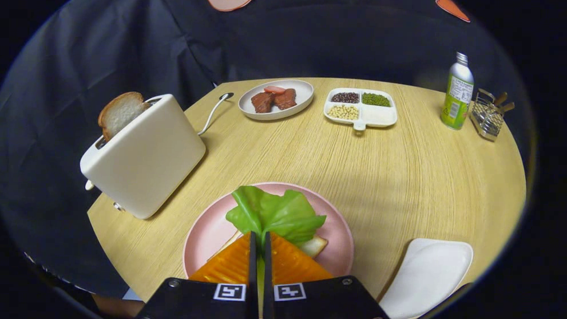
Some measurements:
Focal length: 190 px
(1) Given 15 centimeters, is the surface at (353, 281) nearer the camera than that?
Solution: yes
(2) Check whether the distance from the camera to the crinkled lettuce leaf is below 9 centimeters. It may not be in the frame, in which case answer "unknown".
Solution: no
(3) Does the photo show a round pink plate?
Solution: yes
